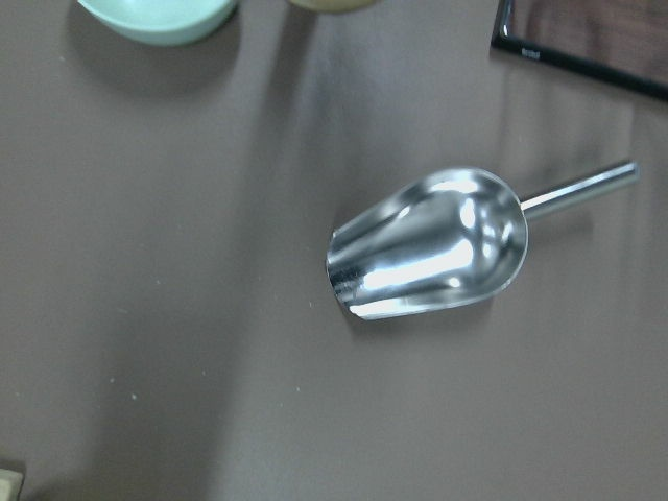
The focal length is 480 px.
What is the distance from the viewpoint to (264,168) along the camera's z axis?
384 mm

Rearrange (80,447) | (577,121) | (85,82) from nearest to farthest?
(80,447)
(85,82)
(577,121)

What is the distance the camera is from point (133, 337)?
0.355m

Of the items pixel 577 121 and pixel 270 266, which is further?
pixel 577 121

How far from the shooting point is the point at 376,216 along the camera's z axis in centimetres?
36.8

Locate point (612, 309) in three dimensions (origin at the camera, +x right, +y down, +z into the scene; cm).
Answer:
(23.1, 5.1, 40.2)

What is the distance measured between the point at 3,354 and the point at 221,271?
162 mm

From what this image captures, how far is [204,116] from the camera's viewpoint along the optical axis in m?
0.383

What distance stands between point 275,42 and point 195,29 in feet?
0.240

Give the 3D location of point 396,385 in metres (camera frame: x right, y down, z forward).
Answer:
(0.047, 0.106, 0.373)

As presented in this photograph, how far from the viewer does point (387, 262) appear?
0.367 m

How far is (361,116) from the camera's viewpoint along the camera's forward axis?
399 millimetres

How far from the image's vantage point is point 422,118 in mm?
405

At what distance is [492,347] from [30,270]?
35.5cm

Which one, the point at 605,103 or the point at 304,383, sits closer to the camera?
the point at 304,383

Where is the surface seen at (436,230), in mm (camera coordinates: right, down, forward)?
(77, -14, 366)

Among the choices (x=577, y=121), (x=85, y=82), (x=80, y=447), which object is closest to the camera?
(x=80, y=447)

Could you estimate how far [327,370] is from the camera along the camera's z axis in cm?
36.8

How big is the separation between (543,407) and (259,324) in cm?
23.4

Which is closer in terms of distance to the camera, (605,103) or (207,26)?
(207,26)

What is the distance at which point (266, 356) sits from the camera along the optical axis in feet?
1.194

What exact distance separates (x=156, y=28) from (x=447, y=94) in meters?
0.233

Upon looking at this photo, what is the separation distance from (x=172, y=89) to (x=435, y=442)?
344 millimetres
